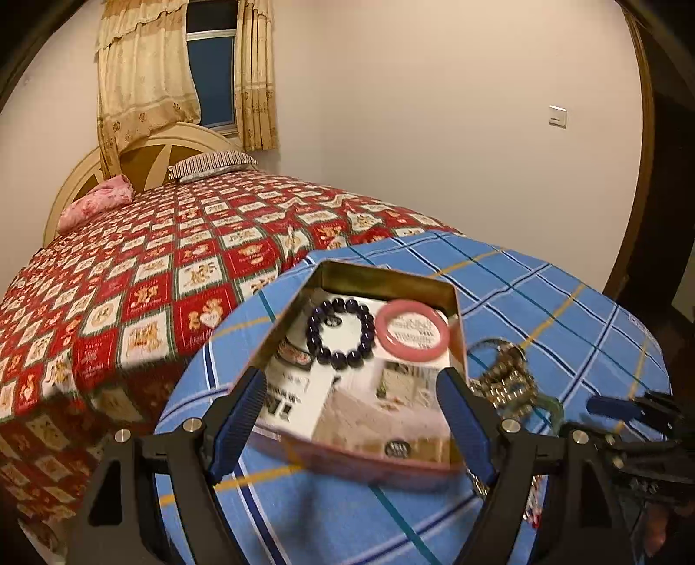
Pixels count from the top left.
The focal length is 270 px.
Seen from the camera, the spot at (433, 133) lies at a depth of 128 centimeters.
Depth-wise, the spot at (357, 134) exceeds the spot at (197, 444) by 169 centimeters.
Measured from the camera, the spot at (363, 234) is 48 centimeters away.
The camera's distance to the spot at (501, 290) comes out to 33 centimeters.
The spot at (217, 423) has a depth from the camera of 7 centimeters.
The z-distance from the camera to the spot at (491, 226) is 126 centimeters.
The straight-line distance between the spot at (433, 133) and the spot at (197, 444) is 167 centimeters.
